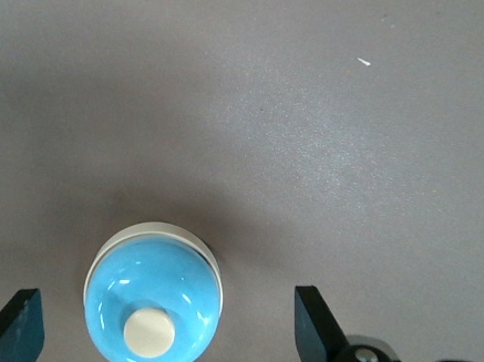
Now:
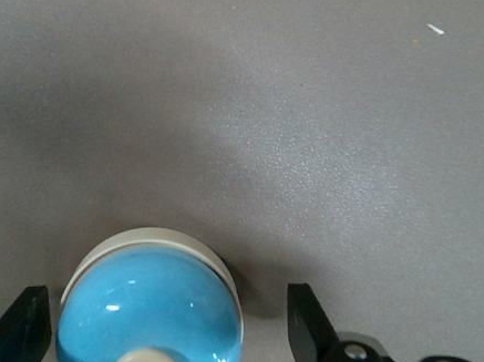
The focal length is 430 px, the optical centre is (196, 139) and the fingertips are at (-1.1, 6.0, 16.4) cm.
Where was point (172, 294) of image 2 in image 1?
[167, 271]
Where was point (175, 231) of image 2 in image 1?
[171, 224]
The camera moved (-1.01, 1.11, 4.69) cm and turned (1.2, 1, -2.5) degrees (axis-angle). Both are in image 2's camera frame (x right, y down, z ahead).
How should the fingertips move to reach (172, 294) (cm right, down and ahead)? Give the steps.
In image 1: (167, 271)
Lens distortion: small
With the camera's turn undone = (167, 271) rotated by (-1.2, -1, 2.5) degrees = (153, 280)
Parallax in x = 153 - 172 = -19 px
Pixels from centre = 153 - 196 = -43 px
Depth = (focal length × move right - pixels from centre × move ahead) / parallax = (430 × (-1.01) - (-43) × 4.69) / (-19) = (-434.3 - (-201.67)) / (-19) = -232.63 / (-19) = 12.2 cm
Right of the camera = (x - centre x) × depth / focal length = (172 - 196) × 12.2 / 430 = -0.7 cm
Down from the camera = (y - centre y) × depth / focal length = (294 - 139) × 12.2 / 430 = 4.4 cm
Offset = (right, down, depth) - fingertips = (-0.7, 4.4, 12.2) - (-1.1, 6.0, 16.4) = (0.4, -1.6, -4.2) cm
Would closing now pinch that exact spot? no
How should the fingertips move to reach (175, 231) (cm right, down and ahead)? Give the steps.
In image 1: (171, 224)
Lens distortion: small
With the camera's turn undone = (171, 224) rotated by (-1.2, -1, 2.5) degrees = (159, 232)
Parallax in x = 159 - 175 = -16 px
Pixels from centre = 159 - 196 = -37 px
Depth = (focal length × move right - pixels from centre × move ahead) / parallax = (430 × (-1.01) - (-37) × 4.69) / (-16) = (-434.3 - (-173.53)) / (-16) = -260.77 / (-16) = 16.3 cm
Right of the camera = (x - centre x) × depth / focal length = (175 - 196) × 16.3 / 430 = -0.8 cm
Down from the camera = (y - centre y) × depth / focal length = (231 - 139) × 16.3 / 430 = 3.5 cm
Offset = (right, down, depth) - fingertips = (-0.8, 3.5, 16.3) - (-1.1, 6.0, 16.4) = (0.3, -2.5, -0.1) cm
Would closing now pinch that exact spot? no
